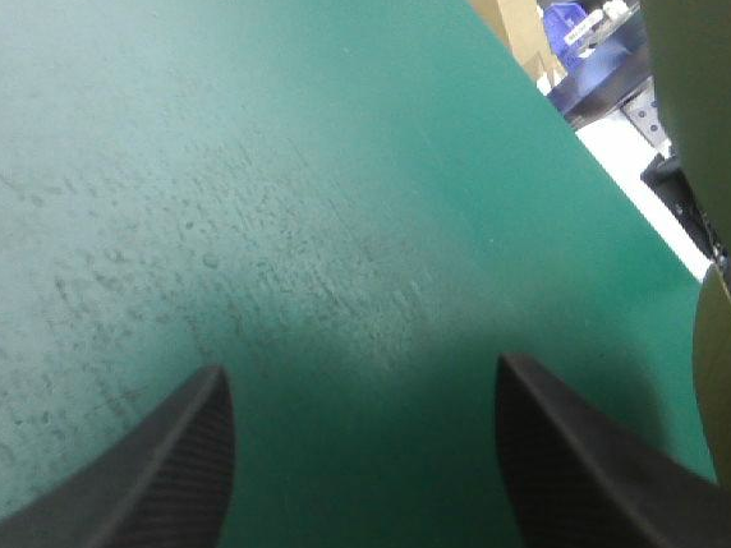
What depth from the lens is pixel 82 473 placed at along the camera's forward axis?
8.3 centimetres

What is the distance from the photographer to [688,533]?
6.5 cm

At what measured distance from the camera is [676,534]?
0.065 metres

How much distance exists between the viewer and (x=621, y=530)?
2.81 inches

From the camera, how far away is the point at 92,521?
71mm

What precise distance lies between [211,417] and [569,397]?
0.057 meters

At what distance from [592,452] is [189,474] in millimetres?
56

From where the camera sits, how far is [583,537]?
0.275 feet

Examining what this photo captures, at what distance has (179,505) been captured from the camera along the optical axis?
0.091 meters

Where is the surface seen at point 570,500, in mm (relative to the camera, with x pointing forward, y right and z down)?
(88, 27, 30)

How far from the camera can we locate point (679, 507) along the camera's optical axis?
0.071m

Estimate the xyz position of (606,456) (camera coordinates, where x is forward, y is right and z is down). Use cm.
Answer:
(8.3, 3.0, 2.3)

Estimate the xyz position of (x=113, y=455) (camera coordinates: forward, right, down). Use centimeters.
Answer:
(8.7, -3.4, 2.4)

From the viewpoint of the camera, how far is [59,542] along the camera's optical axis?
6.7 cm
